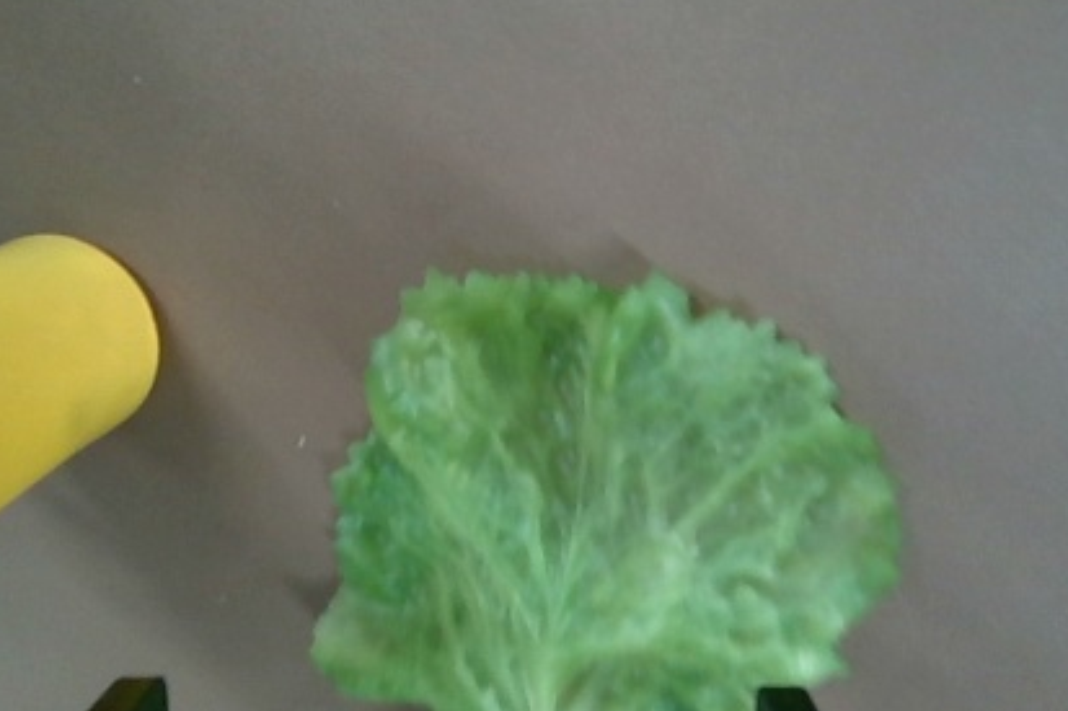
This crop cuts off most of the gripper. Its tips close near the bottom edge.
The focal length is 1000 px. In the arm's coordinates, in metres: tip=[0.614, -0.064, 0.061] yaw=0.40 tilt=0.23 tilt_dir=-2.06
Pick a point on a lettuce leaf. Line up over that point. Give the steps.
Lettuce leaf: pixel (619, 518)
Spot straight below the gripper: (517, 587)
Gap right in the picture ~ 0.020 m
Gap up in the picture ~ 0.014 m
Picture right, in the arm's axes = (cos(yaw), sin(yaw)) = (cos(0.40), sin(0.40)) = (0.921, 0.389)
Picture up, in the arm's axes = (-sin(yaw), cos(yaw)) = (-0.389, 0.921)
Move = gap right * picture right + gap up * picture up = 0.020 * (0.921, 0.389) + 0.014 * (-0.389, 0.921) = (0.013, 0.021) m
Target = tip + move = (0.614, -0.064) + (0.013, 0.021) = (0.627, -0.043) m
Length of the move = sqrt(0.013**2 + 0.021**2) = 0.025 m
Lined up already (within 0.02 m)? 0.025 >= 0.02, so no
